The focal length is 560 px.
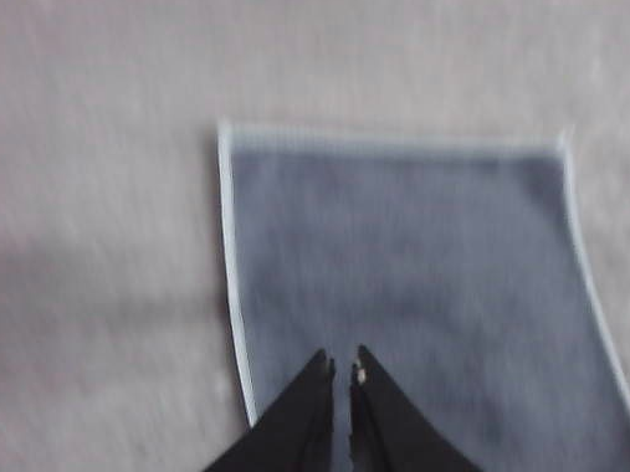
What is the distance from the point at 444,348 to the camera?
31.8 centimetres

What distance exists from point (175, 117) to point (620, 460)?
33.1 cm

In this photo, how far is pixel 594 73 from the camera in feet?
1.580

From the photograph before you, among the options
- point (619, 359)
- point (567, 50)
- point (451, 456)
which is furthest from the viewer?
point (567, 50)

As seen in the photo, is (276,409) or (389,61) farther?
(389,61)

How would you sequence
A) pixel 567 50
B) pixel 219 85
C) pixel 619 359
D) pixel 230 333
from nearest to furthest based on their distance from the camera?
pixel 230 333 < pixel 219 85 < pixel 619 359 < pixel 567 50

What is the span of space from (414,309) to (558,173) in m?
0.180

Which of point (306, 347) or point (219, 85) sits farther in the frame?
point (219, 85)

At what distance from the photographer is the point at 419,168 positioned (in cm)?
36.5

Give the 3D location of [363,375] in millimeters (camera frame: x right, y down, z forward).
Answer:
(10, 27, 110)

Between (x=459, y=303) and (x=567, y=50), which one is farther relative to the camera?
(x=567, y=50)

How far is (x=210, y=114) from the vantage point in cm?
32.0

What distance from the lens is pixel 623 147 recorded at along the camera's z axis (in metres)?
0.459

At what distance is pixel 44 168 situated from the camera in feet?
0.904

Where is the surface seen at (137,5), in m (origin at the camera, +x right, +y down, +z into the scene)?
(-0.102, -0.132, 0.330)

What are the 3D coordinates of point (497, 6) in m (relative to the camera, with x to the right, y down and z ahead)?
(0.152, -0.191, 0.464)

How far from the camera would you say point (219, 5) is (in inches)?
13.89

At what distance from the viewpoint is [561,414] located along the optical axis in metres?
0.333

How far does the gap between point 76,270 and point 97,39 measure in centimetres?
13.2

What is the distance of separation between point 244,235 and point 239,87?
94 mm

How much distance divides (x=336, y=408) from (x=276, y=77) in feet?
0.888

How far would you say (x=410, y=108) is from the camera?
1.254 ft

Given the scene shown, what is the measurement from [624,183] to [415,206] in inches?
8.09
